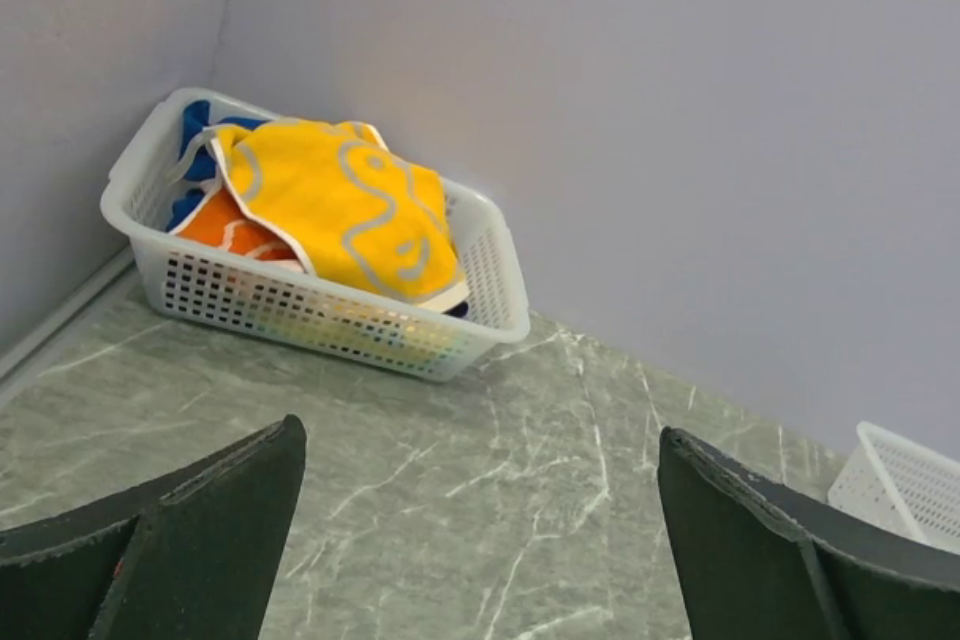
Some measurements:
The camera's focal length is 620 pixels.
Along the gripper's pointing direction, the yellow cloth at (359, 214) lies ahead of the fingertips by 35.6 centimetres.
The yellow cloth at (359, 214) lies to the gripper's left.
